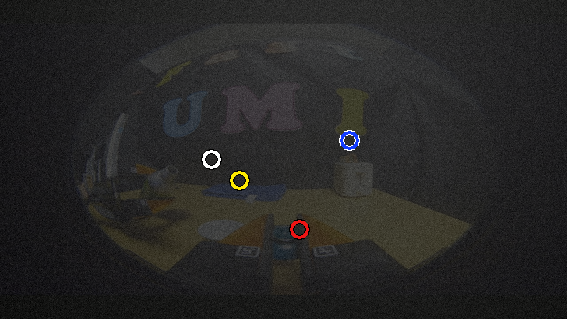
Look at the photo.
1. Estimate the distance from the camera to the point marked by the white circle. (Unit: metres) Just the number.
0.583
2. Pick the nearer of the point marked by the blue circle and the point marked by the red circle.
point marked by the red circle
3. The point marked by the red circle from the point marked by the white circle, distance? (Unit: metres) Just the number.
0.612
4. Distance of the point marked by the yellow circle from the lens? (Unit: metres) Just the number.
0.623
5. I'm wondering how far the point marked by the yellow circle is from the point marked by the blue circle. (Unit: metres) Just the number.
0.560
